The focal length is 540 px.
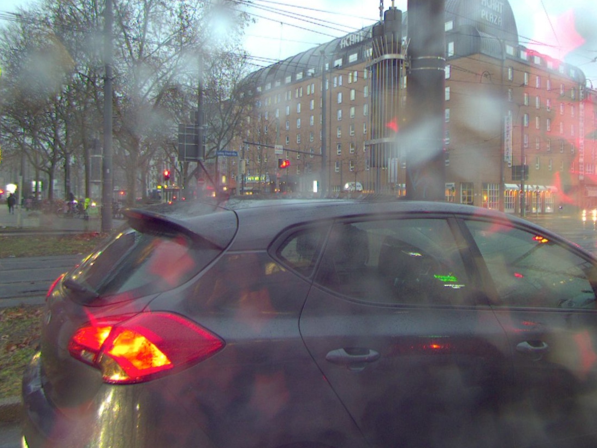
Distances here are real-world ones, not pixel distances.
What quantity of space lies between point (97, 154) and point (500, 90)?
61.4m

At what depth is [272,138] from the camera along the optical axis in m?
21.0

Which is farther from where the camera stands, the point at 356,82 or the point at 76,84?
the point at 76,84

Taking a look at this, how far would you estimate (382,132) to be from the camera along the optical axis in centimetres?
606

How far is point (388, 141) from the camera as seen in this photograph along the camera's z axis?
6.03 meters

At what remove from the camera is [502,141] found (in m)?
69.7

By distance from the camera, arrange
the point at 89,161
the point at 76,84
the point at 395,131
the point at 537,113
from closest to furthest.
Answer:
the point at 395,131, the point at 89,161, the point at 76,84, the point at 537,113

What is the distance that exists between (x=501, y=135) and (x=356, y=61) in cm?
6910

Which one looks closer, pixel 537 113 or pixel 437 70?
pixel 437 70

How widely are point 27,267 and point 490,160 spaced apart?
215ft

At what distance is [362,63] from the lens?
20.5 feet

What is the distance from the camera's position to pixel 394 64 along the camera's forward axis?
19.8 ft

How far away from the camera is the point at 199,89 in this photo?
38002mm

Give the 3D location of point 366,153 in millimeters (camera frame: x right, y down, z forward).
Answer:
(814, -808, 6358)

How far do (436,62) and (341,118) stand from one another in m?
1.27

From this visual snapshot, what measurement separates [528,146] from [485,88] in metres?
13.0

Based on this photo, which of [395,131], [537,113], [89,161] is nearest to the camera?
[395,131]

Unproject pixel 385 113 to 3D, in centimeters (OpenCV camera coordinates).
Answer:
(98, -119, 600)

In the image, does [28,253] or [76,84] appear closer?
[28,253]

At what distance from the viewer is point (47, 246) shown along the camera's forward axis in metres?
15.4

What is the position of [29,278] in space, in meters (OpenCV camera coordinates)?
(-4.94, 0.95, 9.91)

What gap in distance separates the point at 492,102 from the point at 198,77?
44.8m

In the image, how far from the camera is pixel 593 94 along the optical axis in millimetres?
11052
